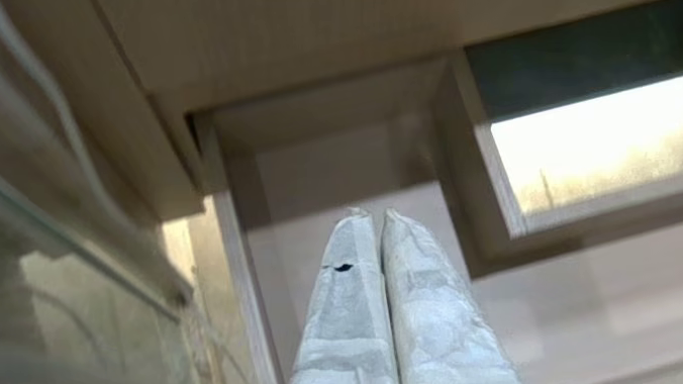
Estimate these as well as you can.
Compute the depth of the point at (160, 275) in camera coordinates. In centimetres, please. Close to 77.2 centimetres.
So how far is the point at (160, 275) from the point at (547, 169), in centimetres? roughly 48.2 centimetres
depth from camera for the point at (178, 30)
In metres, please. Roughly 0.451 metres from the viewpoint.
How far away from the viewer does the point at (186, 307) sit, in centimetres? The camera is 89.0 centimetres from the point at (186, 307).
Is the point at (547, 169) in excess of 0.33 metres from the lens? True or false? true
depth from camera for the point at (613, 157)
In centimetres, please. It's roughly 78.3 centimetres from the lens.
